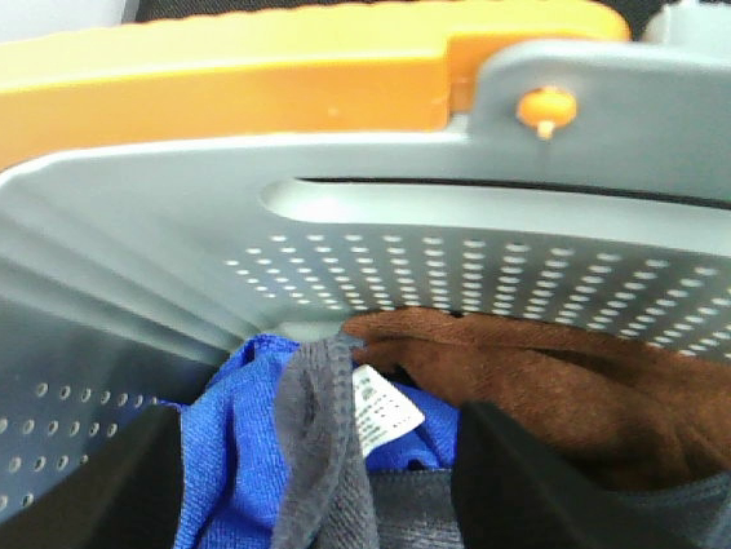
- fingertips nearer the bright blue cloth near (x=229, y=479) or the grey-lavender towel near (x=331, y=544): The grey-lavender towel.
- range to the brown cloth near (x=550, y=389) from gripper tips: 0.112 m.
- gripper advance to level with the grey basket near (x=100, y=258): 0.056 m.
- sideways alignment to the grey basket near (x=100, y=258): Left: 0.055 m.
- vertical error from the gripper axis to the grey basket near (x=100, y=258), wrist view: Up: 0.019 m.
